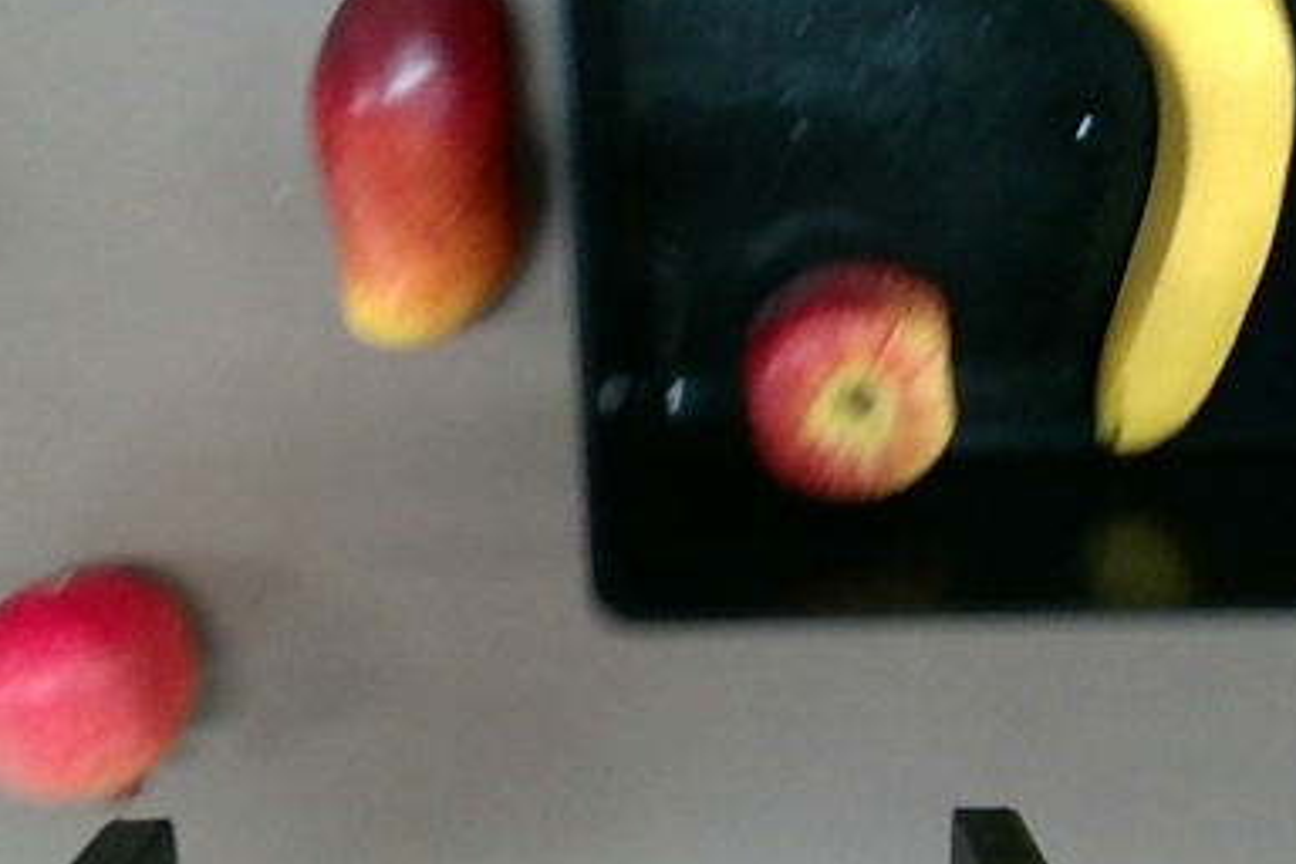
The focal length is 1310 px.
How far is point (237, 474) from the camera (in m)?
0.47
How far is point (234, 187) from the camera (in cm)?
43.6
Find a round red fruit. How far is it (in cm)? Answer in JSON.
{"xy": [75, 683], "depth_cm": 43.5}
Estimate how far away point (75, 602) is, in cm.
44.9
